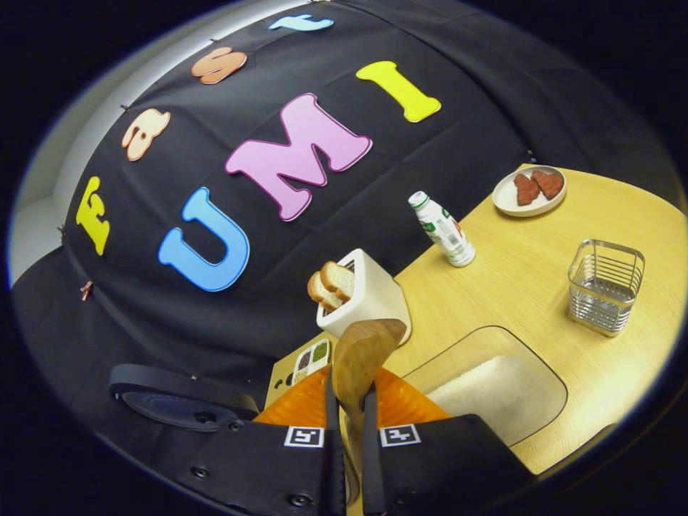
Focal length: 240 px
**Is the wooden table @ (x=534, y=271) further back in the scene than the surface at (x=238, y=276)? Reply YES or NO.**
NO.

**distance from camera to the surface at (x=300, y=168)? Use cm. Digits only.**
60.3

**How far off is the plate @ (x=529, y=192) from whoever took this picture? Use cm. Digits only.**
40.2

